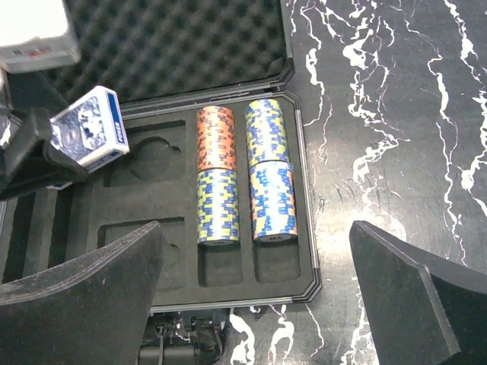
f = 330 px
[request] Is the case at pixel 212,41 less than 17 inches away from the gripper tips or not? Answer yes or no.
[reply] yes
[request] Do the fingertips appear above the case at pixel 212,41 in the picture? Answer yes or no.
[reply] no
